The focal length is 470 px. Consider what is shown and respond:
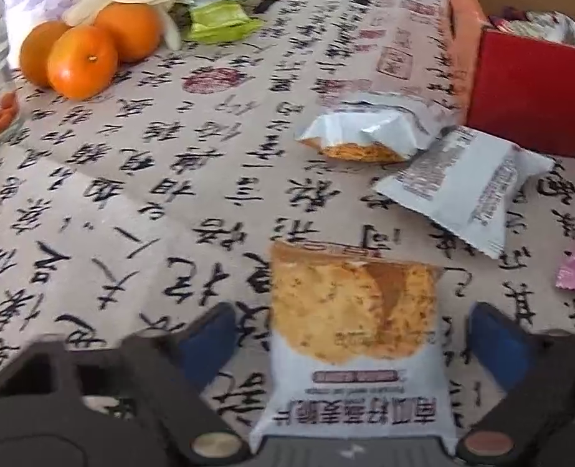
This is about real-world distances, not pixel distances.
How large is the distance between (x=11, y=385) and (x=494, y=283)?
170 millimetres

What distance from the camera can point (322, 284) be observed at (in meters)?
0.147

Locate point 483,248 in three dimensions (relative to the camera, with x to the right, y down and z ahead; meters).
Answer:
(0.079, 0.007, 0.177)

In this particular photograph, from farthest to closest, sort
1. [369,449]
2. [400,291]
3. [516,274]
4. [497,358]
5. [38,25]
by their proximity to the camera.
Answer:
[38,25], [516,274], [400,291], [497,358], [369,449]

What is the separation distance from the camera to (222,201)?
0.719ft

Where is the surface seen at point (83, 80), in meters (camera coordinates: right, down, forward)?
(-0.141, -0.099, 0.283)

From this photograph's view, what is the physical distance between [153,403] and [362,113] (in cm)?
16.9

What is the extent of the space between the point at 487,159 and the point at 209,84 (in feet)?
0.642

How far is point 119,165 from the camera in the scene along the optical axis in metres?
0.244

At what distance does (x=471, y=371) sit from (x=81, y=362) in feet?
0.410

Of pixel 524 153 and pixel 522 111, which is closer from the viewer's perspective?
pixel 524 153

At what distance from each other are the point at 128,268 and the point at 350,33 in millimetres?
278

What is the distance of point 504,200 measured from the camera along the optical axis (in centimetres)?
18.0

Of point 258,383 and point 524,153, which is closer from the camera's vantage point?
point 258,383

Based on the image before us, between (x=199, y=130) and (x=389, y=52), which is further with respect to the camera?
(x=389, y=52)

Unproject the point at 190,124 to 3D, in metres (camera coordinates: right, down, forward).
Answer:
(-0.059, -0.063, 0.269)

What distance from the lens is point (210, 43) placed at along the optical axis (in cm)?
35.3

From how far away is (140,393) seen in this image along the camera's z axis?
7.9cm

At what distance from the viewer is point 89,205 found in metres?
0.220

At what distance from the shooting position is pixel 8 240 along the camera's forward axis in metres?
0.206

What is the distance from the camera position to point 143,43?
0.324 m

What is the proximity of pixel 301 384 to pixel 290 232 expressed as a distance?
3.25 inches

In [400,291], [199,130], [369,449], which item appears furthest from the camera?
[199,130]
